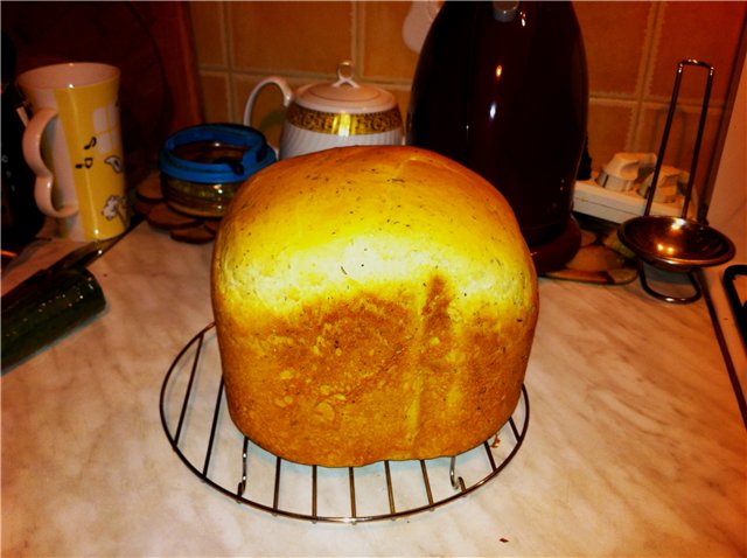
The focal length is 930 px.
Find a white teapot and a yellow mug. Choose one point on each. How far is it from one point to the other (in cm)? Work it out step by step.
White teapot: at (333, 114), depth ≈ 78.8 cm
Yellow mug: at (77, 148), depth ≈ 80.6 cm
Difference in the image plane ≈ 22.5 cm
Depth difference = 80.6 - 78.8 = 1.8 cm
Total distance = √(difference in the image plane² + depth difference²) = √(22.5² + 1.8²) = 22.6 cm
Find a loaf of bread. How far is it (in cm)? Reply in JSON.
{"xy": [370, 307], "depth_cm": 57.0}
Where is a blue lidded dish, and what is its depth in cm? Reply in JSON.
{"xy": [210, 166], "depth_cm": 83.1}
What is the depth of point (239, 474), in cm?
62.2
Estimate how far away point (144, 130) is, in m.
0.969
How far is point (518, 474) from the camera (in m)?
0.628
